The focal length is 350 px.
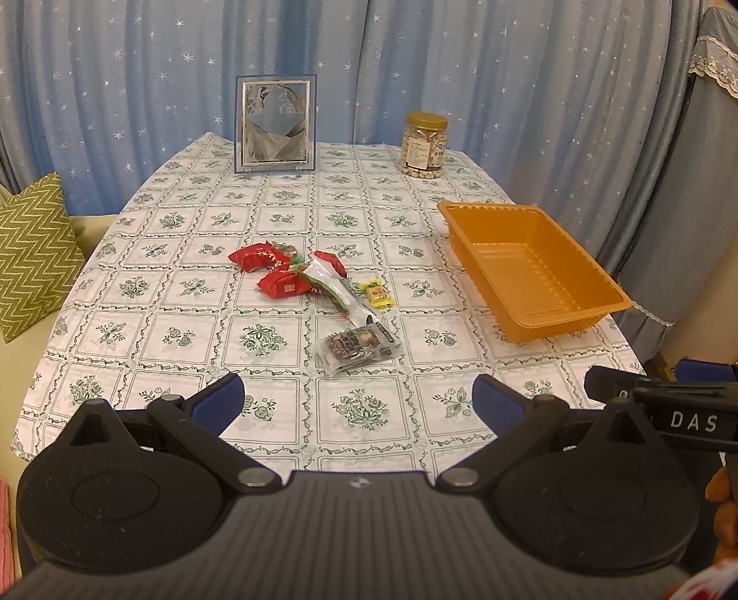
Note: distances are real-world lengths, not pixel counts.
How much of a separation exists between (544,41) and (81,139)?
1547 millimetres

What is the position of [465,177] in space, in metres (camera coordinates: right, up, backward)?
(0.235, 0.294, -0.788)

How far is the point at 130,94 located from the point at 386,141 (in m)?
0.80

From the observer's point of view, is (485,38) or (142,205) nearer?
(142,205)

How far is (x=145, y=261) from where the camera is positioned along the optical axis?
0.45 m

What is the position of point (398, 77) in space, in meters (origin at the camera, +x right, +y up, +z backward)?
(0.090, 0.646, -0.874)

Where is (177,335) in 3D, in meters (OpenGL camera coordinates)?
(-0.222, -0.042, -0.363)

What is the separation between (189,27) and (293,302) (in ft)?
2.81

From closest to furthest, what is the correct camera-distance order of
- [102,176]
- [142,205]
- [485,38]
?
[142,205] → [485,38] → [102,176]

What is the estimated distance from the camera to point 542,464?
0.06 metres

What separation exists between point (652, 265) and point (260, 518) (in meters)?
1.51

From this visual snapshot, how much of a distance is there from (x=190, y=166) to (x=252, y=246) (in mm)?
434

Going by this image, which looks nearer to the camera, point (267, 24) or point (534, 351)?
point (534, 351)

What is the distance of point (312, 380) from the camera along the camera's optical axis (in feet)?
1.13

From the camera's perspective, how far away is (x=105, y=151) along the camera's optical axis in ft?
2.69

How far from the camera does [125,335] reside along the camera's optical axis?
348 millimetres

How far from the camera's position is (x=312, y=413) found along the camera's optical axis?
31.8cm

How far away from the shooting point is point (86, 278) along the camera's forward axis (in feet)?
1.33

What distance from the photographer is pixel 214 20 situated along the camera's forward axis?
0.64 meters

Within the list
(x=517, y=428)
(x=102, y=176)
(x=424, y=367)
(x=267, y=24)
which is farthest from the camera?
(x=102, y=176)

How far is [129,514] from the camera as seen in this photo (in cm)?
4.1

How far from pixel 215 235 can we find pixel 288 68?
2.034 feet
